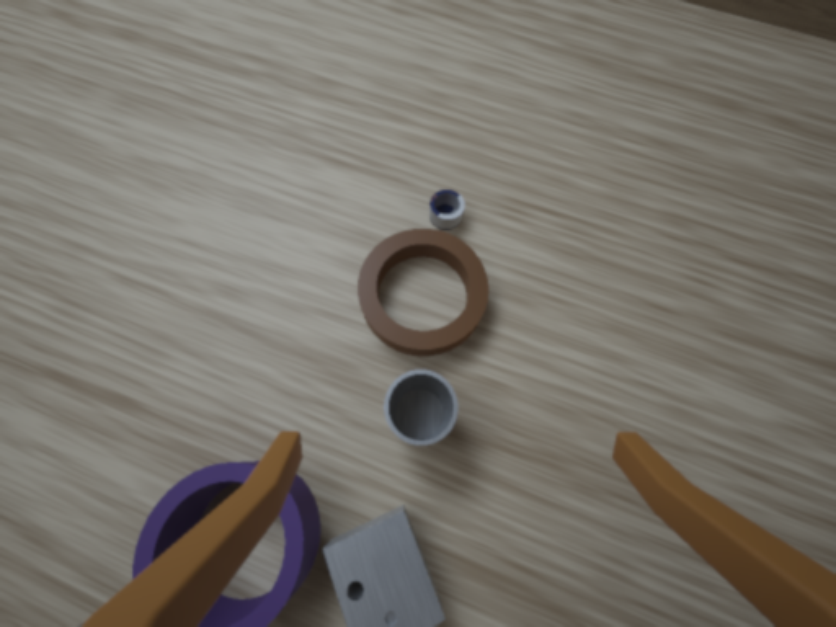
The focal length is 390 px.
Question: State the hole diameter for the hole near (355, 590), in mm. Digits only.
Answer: 11

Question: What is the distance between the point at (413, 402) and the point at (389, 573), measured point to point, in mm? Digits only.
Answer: 110

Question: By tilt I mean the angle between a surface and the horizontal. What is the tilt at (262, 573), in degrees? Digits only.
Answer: 0

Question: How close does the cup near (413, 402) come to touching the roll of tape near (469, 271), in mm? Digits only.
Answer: 23

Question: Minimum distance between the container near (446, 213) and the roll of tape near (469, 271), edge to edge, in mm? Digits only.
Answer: 15

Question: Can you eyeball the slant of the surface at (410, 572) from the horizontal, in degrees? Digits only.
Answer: 0

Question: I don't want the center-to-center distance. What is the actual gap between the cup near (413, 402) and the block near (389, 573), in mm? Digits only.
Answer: 41

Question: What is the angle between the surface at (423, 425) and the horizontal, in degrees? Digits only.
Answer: 1

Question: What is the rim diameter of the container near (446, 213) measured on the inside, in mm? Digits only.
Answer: 23

